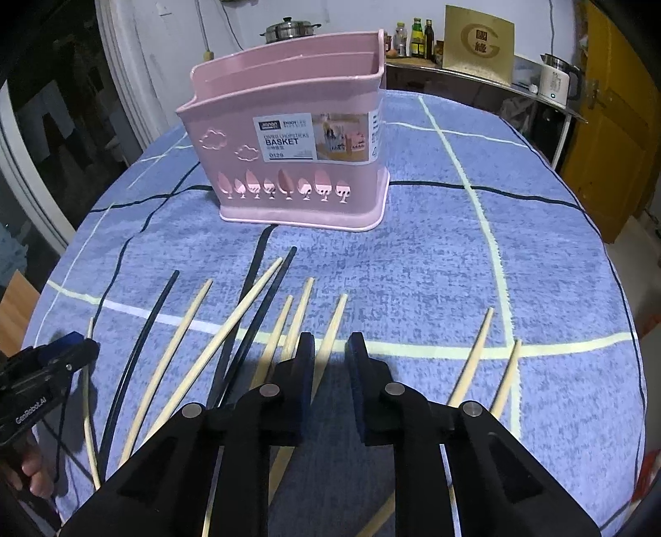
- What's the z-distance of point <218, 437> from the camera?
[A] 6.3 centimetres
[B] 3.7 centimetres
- [A] 6.3 centimetres
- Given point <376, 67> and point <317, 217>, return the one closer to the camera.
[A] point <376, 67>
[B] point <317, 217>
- [A] point <376, 67>
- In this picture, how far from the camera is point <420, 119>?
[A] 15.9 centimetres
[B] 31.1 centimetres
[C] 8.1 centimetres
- [B] 31.1 centimetres
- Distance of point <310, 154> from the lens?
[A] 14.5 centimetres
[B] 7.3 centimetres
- [A] 14.5 centimetres
